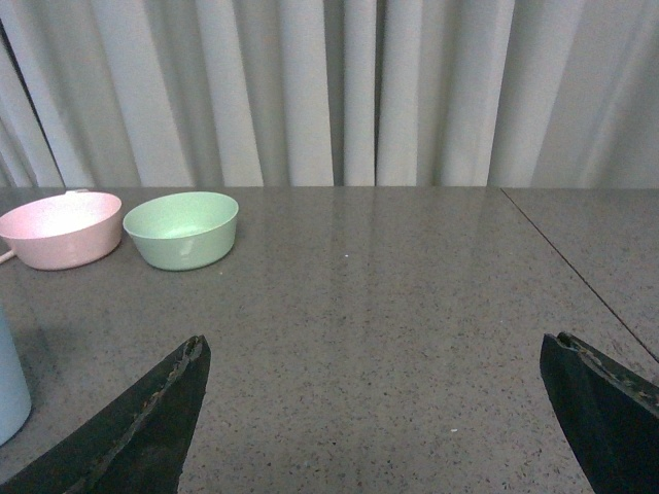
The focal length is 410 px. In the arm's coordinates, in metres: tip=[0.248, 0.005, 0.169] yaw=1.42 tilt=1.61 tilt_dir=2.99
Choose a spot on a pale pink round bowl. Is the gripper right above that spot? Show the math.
Pale pink round bowl: pixel (72, 239)
Where the gripper would land: below the image
Offset right in the image: about -0.272 m
Offset up in the image: about 0.289 m
Image right, in the arm's axes = (cos(yaw), sin(yaw)) = (cos(1.42), sin(1.42)) = (0.150, 0.989)
Image up, in the arm's axes = (-sin(yaw), cos(yaw)) = (-0.989, 0.150)
Move = offset right * image right + offset up * image up = -0.272 * (0.150, 0.989) + 0.289 * (-0.989, 0.150) = (-0.327, -0.226) m
Target = tip + move = (0.248, 0.005) + (-0.327, -0.226) = (-0.079, -0.221) m
Length of the move = sqrt((-0.327)^2 + (-0.226)^2) = 0.397 m
Lined up (within 0.02 m)? 0.397 >= 0.02, so no
